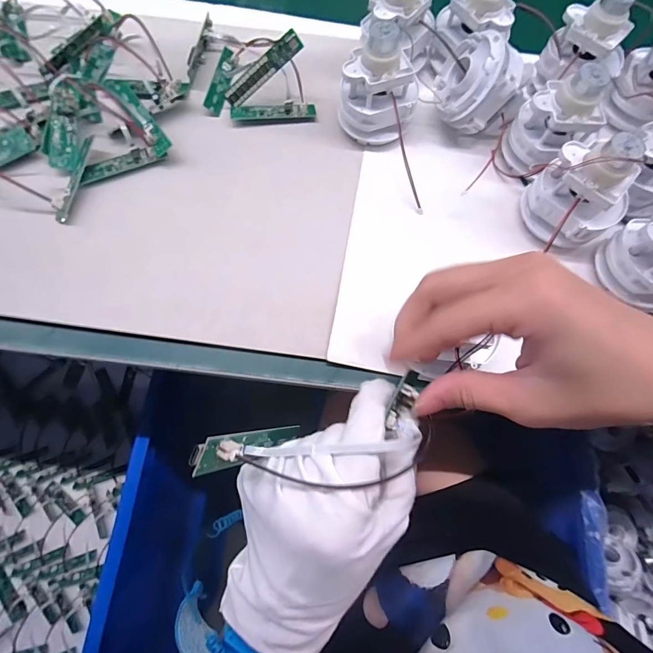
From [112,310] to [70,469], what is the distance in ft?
1.532

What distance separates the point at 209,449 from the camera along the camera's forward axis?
159 millimetres

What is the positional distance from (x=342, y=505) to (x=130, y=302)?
0.244 m

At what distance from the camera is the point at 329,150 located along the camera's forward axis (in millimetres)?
358

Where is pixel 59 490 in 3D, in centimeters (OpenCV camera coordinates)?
(-43.1, 26.4, 59.1)

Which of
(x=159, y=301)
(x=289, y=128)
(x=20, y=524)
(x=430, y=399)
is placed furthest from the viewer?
(x=20, y=524)

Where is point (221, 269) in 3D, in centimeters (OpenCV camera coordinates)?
(-9.0, -4.8, 31.3)

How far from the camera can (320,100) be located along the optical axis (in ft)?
1.212

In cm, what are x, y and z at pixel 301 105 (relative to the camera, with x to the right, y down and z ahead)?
(-2.4, -21.3, 35.4)

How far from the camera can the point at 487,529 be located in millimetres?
373

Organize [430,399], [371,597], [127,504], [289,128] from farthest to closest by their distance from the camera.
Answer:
[127,504] > [289,128] > [371,597] > [430,399]

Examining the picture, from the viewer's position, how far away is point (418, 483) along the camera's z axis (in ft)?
1.374

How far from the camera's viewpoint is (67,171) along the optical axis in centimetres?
32.9

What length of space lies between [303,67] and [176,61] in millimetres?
127

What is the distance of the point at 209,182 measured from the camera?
1.131 ft

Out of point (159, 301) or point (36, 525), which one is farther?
point (36, 525)

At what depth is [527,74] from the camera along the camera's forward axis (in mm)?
322

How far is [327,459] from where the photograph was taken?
0.527 ft

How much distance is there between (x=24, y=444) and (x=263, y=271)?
0.572 m

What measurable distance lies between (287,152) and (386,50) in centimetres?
12.1

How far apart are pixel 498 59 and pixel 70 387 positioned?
0.759 m

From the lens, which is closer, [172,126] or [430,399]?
[430,399]

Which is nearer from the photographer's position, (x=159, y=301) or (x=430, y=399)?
(x=430, y=399)
